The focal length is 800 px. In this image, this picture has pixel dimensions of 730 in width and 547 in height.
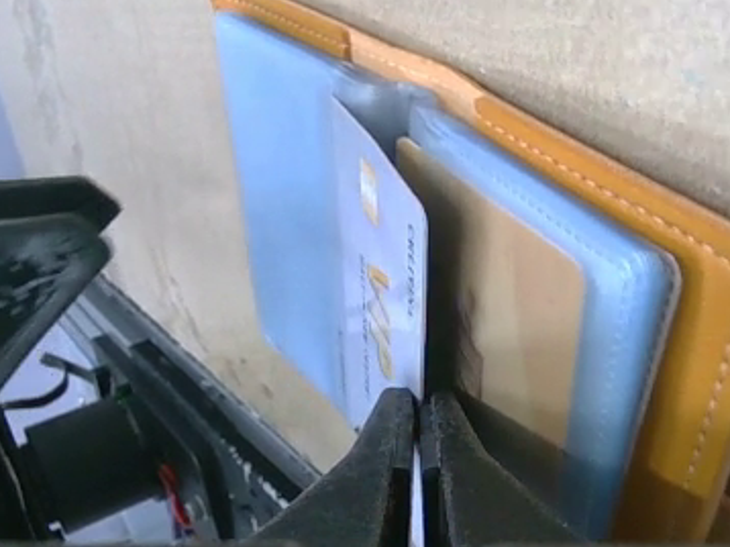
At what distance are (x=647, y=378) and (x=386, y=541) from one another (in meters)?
0.043

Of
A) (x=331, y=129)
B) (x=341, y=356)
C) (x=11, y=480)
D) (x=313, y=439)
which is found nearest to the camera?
(x=331, y=129)

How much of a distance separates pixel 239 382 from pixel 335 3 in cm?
18.5

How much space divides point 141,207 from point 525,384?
0.273 m

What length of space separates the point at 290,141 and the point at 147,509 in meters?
0.343

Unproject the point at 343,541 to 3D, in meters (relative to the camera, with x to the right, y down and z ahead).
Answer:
(-0.002, 0.026, 0.078)

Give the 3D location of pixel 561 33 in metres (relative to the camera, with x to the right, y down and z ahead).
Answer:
(0.028, -0.034, 0.115)

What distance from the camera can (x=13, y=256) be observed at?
0.173 meters

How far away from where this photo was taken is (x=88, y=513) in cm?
42.1

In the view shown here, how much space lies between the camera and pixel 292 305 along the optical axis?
210 millimetres

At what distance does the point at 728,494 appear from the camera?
0.112 m

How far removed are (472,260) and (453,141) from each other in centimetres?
1.9

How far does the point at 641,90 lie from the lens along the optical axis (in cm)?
10.6

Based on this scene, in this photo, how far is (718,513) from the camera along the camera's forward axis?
0.110 metres

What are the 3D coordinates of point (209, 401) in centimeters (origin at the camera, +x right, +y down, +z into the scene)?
(-7.1, 5.9, 37.1)

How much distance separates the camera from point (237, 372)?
1.029 feet

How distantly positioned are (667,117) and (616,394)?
37 mm

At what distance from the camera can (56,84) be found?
432 millimetres

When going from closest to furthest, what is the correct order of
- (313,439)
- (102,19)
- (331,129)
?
(331,129) < (313,439) < (102,19)

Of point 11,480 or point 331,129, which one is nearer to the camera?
point 331,129

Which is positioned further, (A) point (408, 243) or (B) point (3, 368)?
(B) point (3, 368)

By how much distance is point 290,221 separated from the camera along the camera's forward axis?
19.2 centimetres
